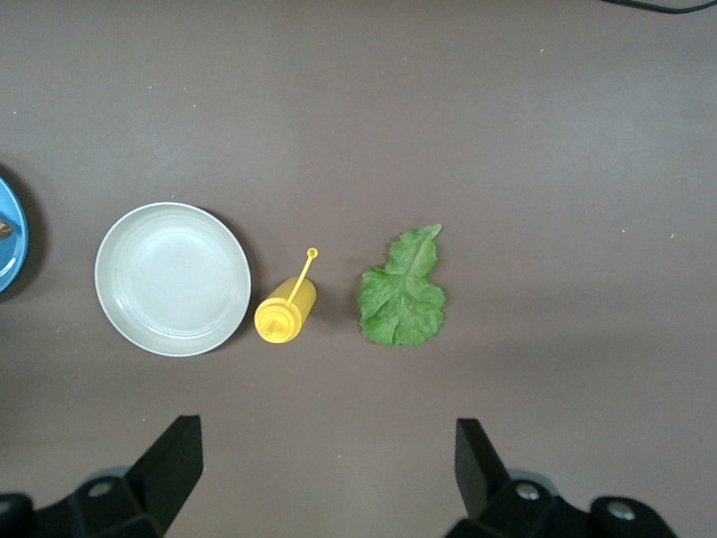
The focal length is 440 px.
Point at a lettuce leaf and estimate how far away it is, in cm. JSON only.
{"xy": [401, 305], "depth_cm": 55.8}
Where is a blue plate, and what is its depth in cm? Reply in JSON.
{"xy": [14, 247], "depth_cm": 55.2}
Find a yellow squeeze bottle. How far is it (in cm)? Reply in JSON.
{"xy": [280, 316], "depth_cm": 41.8}
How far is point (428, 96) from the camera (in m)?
0.532
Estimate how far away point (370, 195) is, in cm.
55.1
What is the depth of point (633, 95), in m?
0.530
